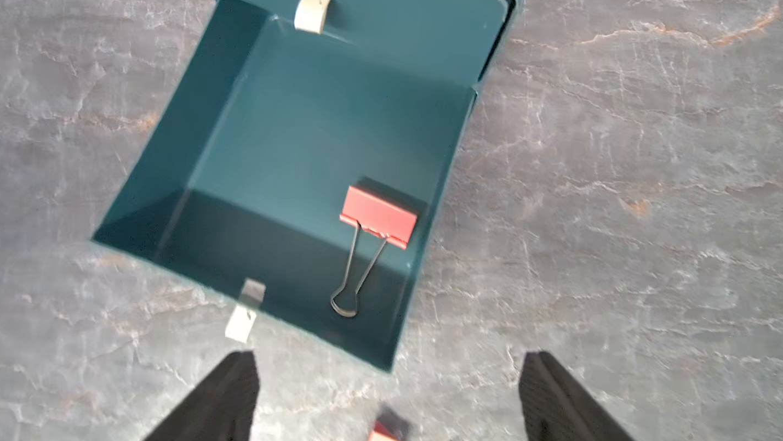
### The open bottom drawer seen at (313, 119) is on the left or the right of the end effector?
To grasp the open bottom drawer seen at (313, 119), the jaws have to slide left.

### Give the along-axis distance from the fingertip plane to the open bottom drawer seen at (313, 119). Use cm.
Only counting the approach direction, the open bottom drawer seen at (313, 119) is forward of the fingertip plane by 21.4 cm.

